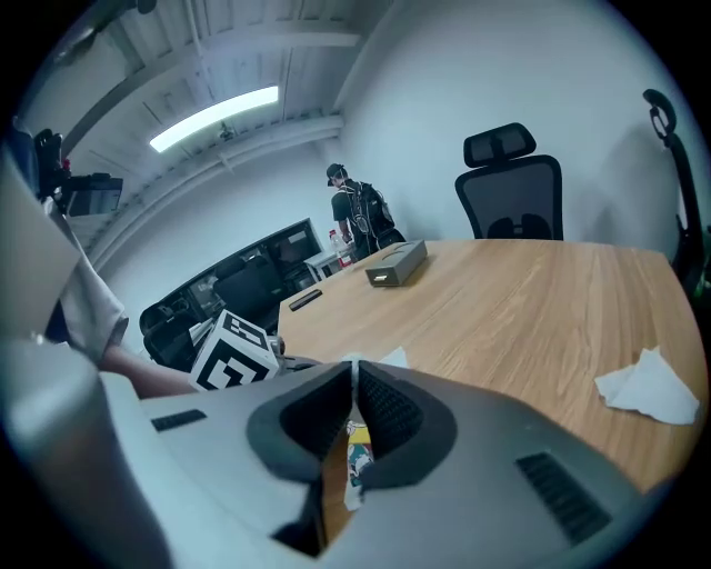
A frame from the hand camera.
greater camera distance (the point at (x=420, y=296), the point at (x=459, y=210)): point at (x=459, y=210)
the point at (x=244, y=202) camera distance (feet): 7.1
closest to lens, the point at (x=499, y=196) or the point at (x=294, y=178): point at (x=499, y=196)
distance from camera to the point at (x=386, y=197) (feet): 6.6
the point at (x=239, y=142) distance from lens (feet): 4.8
